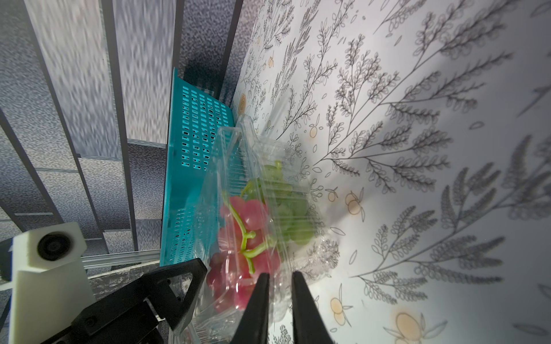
- How far to the left or right of where the gripper is pointing is the teal basket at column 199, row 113? Give it in cm.
- 12.3 cm left
- Depth of the teal basket from the viewer? Give it in cm.
- 29.8 cm
